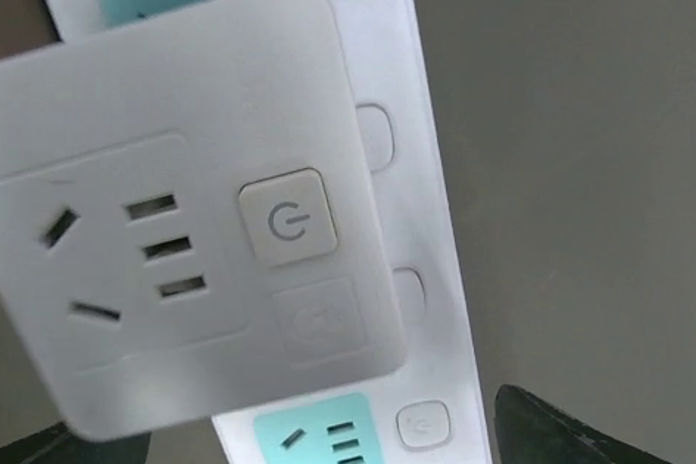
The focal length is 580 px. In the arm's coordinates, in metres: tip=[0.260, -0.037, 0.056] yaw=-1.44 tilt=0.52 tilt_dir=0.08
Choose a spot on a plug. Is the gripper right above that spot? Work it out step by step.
Plug: pixel (161, 209)
Where the gripper would land: (320, 332)
Error right in the picture ~ -0.024 m
Error up in the picture ~ 0.056 m
Picture right, in the arm's axes = (cos(yaw), sin(yaw)) = (cos(-1.44), sin(-1.44)) = (0.130, -0.991)
Picture up, in the arm's axes = (-sin(yaw), cos(yaw)) = (0.991, 0.130)
Move = error right * picture right + error up * picture up = -0.024 * (0.130, -0.991) + 0.056 * (0.991, 0.130) = (0.052, 0.031) m
Target = tip + move = (0.260, -0.037) + (0.052, 0.031) = (0.312, -0.006) m
Distance to move = sqrt(0.052**2 + 0.031**2) = 0.061 m
Lined up (within 0.02 m)? 0.061 >= 0.02, so no
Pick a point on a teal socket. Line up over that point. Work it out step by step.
Teal socket: pixel (330, 452)
Where the gripper would land: (320, 332)
Error right in the picture ~ 0.003 m
Error up in the picture ~ -0.027 m
Picture right, in the arm's axes = (cos(yaw), sin(yaw)) = (cos(-1.44), sin(-1.44)) = (0.130, -0.991)
Picture up, in the arm's axes = (-sin(yaw), cos(yaw)) = (0.991, 0.130)
Move = error right * picture right + error up * picture up = 0.003 * (0.130, -0.991) + (-0.027) * (0.991, 0.130) = (-0.026, -0.006) m
Target = tip + move = (0.260, -0.037) + (-0.026, -0.006) = (0.234, -0.043) m
Distance to move = sqrt((-0.026)**2 + (-0.006)**2) = 0.027 m
Lined up before moving (within 0.02 m)? 0.027 >= 0.02, so no
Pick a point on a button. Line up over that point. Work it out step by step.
Button: pixel (289, 221)
Where the gripper would land: (320, 332)
Error right in the picture ~ -0.006 m
Error up in the picture ~ 0.054 m
Picture right, in the arm's axes = (cos(yaw), sin(yaw)) = (cos(-1.44), sin(-1.44)) = (0.130, -0.991)
Picture up, in the arm's axes = (-sin(yaw), cos(yaw)) = (0.991, 0.130)
Move = error right * picture right + error up * picture up = -0.006 * (0.130, -0.991) + 0.054 * (0.991, 0.130) = (0.053, 0.013) m
Target = tip + move = (0.260, -0.037) + (0.053, 0.013) = (0.313, -0.024) m
Distance to move = sqrt(0.053**2 + 0.013**2) = 0.055 m
Lined up before moving (within 0.02 m)? 0.055 >= 0.02, so no
